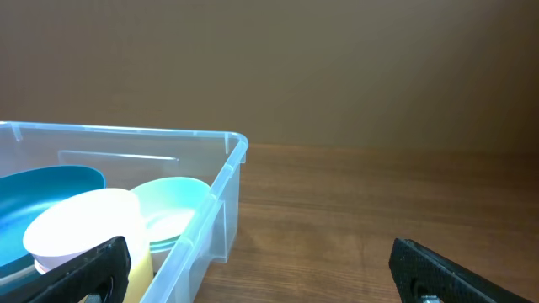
How much left-right adjustment before the fingers are lined up with the light blue bowl at (34, 188)?
=> left: 32.3 cm
In the approach direction, what's the distance between the fingertips and the light blue bowl at (34, 188)?
=> around 24.5 cm
